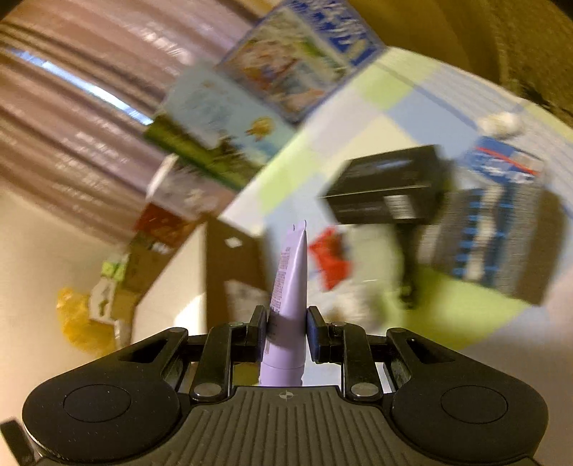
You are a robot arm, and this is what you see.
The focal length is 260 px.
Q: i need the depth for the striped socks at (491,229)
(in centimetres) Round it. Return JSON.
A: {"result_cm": 18}
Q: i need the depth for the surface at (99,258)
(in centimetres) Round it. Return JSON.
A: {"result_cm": 171}
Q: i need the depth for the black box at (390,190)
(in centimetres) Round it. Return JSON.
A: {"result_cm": 23}
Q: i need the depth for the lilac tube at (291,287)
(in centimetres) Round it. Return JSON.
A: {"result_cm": 13}
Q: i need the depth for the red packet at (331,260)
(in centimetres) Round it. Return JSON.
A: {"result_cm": 32}
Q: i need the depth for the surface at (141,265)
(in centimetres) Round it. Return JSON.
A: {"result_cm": 128}
